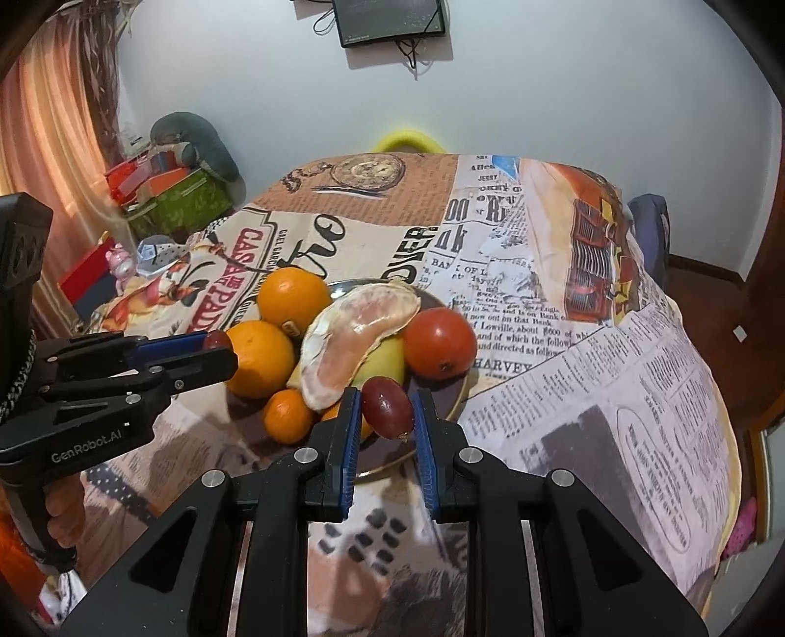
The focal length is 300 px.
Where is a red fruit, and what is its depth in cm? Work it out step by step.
Location: (440, 341)
Opposite edges: (404, 343), (476, 343)
Apparent size = 476 - 404 = 72 px
True size ≈ 4.8 cm
Distance from the camera = focal length · true size / apparent size = 300 · 4.8 / 72 = 20.0 cm
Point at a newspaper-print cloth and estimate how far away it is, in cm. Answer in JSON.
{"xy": [589, 379], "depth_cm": 19.7}
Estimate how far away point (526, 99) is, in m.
0.827
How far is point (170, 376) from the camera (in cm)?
11.3
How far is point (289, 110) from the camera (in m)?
1.072
